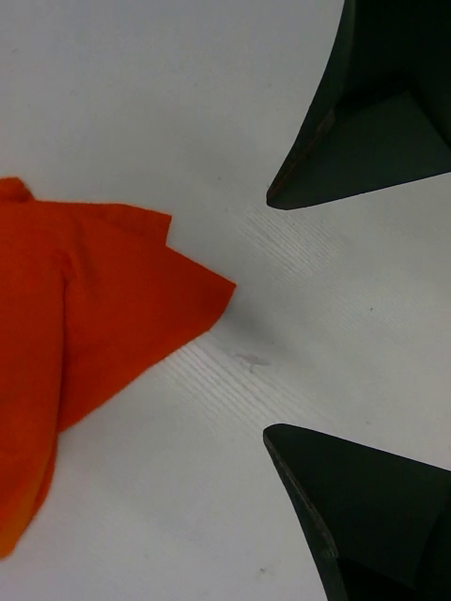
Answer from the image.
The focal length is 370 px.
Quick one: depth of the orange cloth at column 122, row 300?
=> roughly 0.272 m
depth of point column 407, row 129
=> roughly 0.085 m
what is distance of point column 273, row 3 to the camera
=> roughly 0.299 m
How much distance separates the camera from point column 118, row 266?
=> roughly 0.274 m
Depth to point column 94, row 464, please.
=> roughly 0.279 m
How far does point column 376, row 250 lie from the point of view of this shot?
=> roughly 0.302 m
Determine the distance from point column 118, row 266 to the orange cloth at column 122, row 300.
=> roughly 0.026 m
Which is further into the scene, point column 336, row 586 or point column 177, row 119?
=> point column 177, row 119
